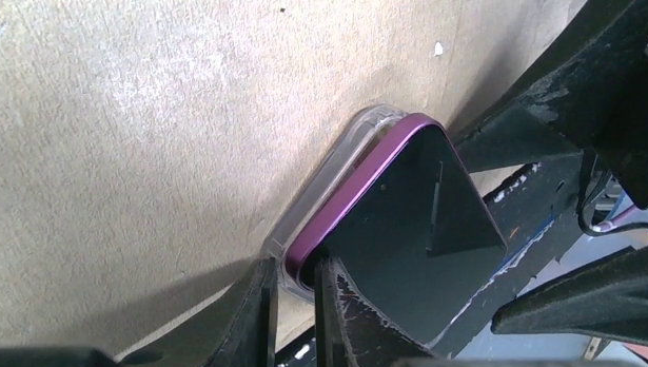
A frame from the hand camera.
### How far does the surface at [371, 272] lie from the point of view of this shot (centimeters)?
Close to 16.5cm.

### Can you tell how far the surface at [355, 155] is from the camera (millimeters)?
It's roughly 150mm from the lens.

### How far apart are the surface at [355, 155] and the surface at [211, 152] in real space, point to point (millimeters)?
About 49mm apart.

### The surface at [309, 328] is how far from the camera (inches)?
That's 7.4in.

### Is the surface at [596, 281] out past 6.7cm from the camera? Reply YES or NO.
YES.

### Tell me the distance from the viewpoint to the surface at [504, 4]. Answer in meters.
0.192m.

